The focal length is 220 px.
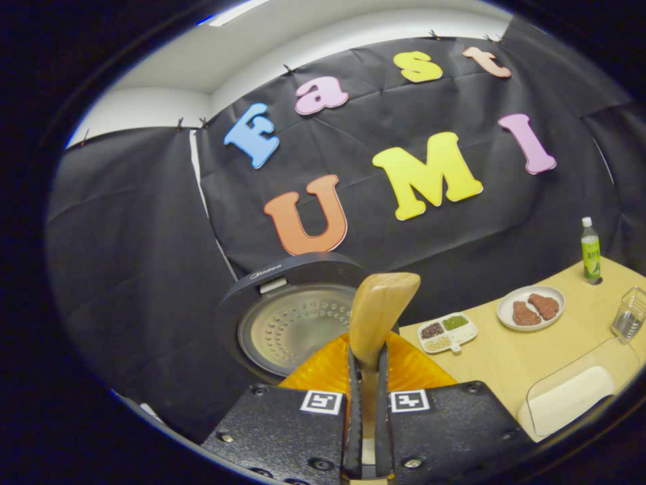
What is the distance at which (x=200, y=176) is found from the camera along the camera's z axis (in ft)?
2.81

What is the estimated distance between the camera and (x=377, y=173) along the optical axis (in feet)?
2.31

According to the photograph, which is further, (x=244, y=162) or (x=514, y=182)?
(x=244, y=162)

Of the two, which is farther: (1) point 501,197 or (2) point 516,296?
(1) point 501,197

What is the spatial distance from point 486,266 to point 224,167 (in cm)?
116.3

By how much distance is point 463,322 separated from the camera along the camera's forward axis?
488 millimetres

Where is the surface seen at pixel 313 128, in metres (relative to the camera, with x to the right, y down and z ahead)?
(-0.058, -0.494, 0.730)

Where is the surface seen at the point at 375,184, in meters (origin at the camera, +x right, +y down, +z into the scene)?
(0.177, -0.231, 0.710)

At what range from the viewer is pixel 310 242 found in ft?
2.53

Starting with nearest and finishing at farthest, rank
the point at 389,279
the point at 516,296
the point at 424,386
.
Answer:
the point at 424,386 → the point at 389,279 → the point at 516,296

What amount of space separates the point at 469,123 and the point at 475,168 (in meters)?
0.21

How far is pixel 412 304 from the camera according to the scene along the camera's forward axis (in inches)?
27.60

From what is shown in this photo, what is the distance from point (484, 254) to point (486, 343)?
391 mm

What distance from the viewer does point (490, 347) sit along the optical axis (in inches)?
13.58

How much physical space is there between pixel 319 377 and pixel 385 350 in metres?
0.04

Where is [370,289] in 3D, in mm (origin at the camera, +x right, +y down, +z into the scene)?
(21, 25, 96)

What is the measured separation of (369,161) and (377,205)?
0.19 m

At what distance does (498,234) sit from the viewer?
0.58 meters

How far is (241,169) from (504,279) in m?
1.17

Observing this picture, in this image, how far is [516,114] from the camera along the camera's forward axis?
42.7 centimetres

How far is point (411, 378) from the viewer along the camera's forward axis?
7.3cm

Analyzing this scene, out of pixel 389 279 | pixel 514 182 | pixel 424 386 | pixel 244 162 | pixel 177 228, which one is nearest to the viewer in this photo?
pixel 424 386
